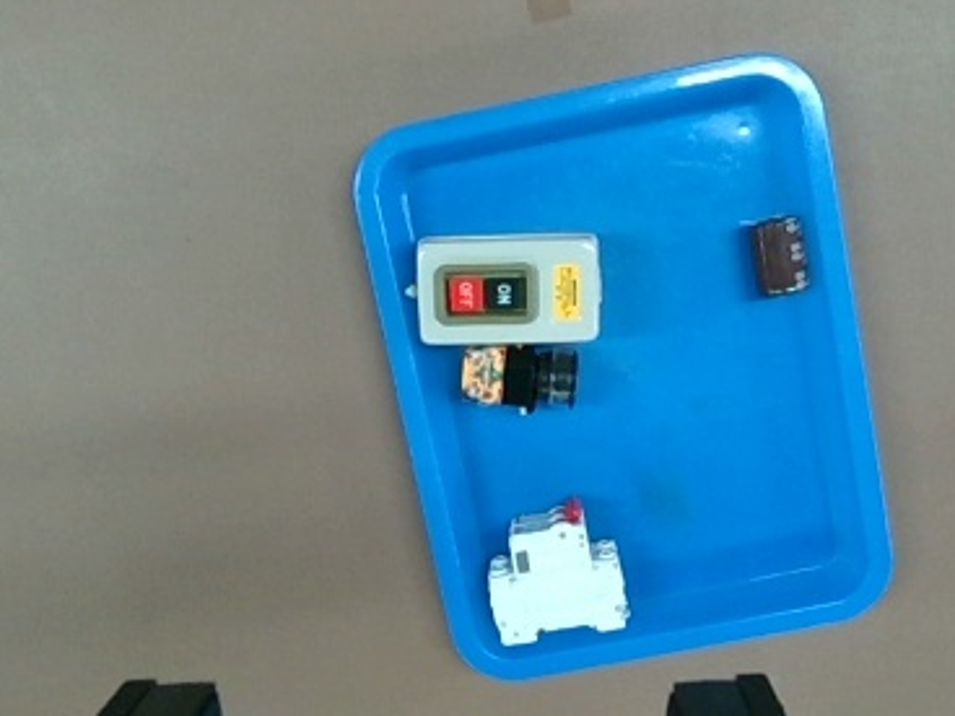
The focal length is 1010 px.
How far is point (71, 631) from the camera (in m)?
0.636
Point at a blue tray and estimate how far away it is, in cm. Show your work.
Pixel: (717, 434)
Edges: (576, 92), (687, 647)
Size in pixels = sqrt((687 - 576)**2 + (647 - 92)**2) = 566 px
Real size ~ 32.8 cm
Depth = focal length * real size / size in pixels = 1010 * 32.8 / 566 = 58.5 cm
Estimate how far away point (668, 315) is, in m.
0.595
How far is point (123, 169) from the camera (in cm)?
58.9
